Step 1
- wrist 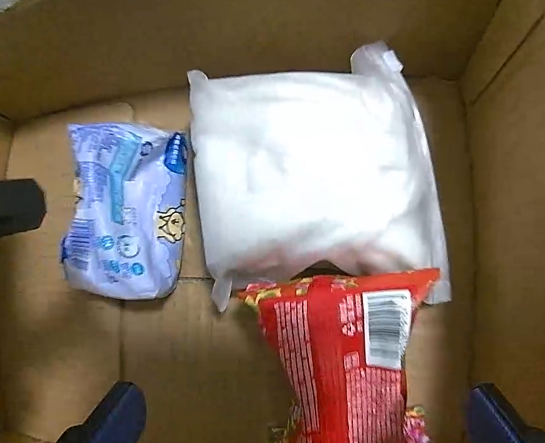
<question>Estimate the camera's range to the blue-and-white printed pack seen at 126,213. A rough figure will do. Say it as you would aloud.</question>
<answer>seven inches</answer>
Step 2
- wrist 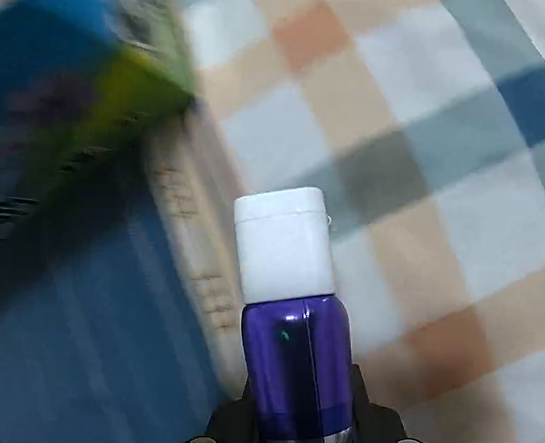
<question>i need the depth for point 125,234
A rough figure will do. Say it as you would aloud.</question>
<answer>nine inches</answer>
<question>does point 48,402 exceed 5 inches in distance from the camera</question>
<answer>yes</answer>
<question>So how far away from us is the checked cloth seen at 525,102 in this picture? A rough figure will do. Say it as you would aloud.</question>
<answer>six inches</answer>
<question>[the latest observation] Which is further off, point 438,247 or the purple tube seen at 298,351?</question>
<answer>point 438,247</answer>
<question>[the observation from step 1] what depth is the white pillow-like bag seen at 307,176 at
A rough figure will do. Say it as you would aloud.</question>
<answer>six inches</answer>
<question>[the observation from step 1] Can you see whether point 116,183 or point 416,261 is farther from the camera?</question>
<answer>point 116,183</answer>
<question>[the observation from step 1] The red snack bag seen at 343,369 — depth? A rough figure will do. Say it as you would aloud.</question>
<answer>five inches</answer>
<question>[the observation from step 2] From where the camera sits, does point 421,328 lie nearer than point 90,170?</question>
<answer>yes</answer>
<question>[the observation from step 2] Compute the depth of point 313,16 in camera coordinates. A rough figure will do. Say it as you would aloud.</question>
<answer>eight inches</answer>
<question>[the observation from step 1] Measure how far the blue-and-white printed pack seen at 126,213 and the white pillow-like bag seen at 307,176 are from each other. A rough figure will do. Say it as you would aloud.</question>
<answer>three inches</answer>
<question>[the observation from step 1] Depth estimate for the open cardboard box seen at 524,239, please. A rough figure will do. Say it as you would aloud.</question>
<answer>five inches</answer>
